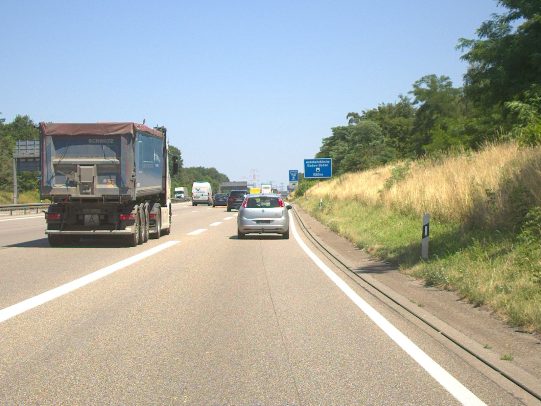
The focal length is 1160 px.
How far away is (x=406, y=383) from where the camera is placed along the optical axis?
9.31m

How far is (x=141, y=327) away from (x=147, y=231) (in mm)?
19521

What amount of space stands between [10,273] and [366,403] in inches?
522

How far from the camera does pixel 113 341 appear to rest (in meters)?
11.6

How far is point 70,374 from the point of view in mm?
9486

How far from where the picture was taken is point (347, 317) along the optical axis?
46.2ft

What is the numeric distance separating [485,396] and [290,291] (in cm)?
923

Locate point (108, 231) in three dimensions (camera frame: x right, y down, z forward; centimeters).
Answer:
(-416, 72, 2971)

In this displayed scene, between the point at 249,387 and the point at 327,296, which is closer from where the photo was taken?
the point at 249,387

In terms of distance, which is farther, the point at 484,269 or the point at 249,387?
the point at 484,269

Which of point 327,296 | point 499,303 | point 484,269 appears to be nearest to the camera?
point 499,303

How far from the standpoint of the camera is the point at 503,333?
1256 centimetres

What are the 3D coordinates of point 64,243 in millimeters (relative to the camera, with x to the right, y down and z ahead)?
(-5473, 1058, 30675)

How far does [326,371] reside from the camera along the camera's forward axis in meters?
9.84

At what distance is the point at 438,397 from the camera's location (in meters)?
8.61

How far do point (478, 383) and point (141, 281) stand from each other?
421 inches

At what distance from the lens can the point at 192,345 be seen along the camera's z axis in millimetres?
11320

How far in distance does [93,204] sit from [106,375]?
21.0 metres

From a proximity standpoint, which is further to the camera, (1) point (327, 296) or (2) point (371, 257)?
(2) point (371, 257)

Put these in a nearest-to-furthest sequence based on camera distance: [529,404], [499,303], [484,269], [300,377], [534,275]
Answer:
[529,404] < [300,377] < [499,303] < [534,275] < [484,269]

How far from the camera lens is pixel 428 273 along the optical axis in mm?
19357

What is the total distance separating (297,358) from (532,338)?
283 cm

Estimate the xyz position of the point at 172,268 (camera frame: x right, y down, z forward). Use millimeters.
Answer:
(-1889, 1260, 22297)
